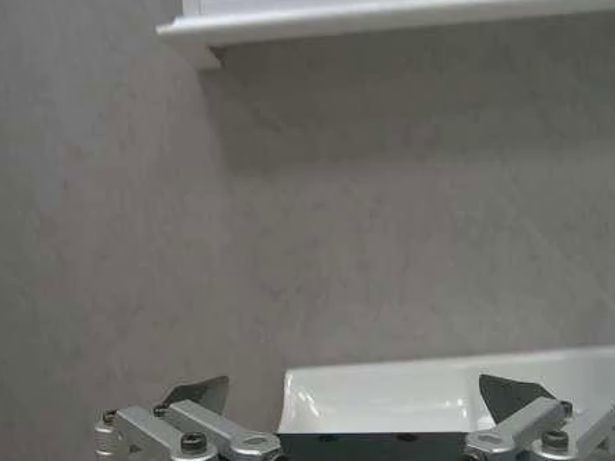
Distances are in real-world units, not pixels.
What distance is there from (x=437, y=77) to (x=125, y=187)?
39.3 centimetres

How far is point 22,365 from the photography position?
0.697 metres

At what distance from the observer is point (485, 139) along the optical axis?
0.628 m

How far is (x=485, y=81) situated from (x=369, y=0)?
179 millimetres

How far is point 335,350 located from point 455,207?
224mm

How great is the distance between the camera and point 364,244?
64.8cm

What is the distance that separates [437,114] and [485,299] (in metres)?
0.227

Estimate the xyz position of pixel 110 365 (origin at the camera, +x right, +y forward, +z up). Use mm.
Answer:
(-250, 687, -172)

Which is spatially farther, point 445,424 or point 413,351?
point 413,351

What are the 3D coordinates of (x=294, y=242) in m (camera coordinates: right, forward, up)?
(-0.015, 0.656, -0.015)

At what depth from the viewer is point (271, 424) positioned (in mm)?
678

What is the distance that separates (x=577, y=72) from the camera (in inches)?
24.24

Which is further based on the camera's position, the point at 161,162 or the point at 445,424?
the point at 161,162

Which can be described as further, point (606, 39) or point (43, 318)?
point (43, 318)

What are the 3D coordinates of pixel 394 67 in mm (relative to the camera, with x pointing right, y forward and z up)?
(101, 631, 186)

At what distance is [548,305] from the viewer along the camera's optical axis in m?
0.637

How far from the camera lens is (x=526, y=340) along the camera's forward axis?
0.641m

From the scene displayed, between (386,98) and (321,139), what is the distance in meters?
0.088

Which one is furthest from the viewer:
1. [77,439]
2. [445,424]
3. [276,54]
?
[77,439]

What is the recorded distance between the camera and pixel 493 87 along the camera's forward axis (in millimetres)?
623

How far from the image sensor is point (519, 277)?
0.636 metres

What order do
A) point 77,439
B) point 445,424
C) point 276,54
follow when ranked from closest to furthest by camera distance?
point 445,424 < point 276,54 < point 77,439

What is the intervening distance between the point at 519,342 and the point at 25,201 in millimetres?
632
